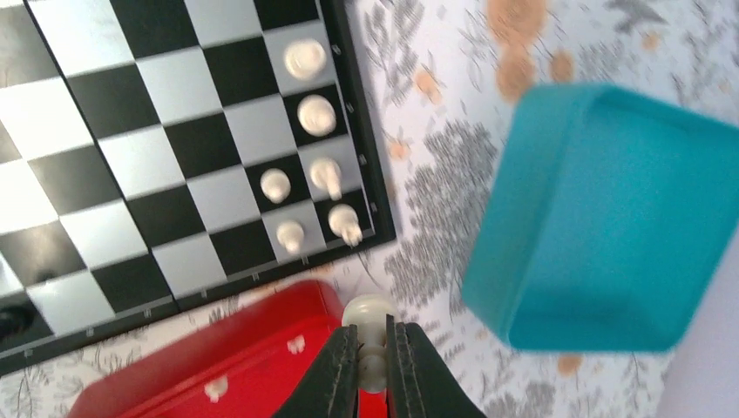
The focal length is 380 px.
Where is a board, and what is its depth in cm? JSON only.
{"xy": [152, 95], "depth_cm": 18.8}
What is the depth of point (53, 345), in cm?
21.1
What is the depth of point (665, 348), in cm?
30.5
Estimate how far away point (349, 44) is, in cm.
20.7
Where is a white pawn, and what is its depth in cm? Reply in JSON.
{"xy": [316, 115], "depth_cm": 20.4}
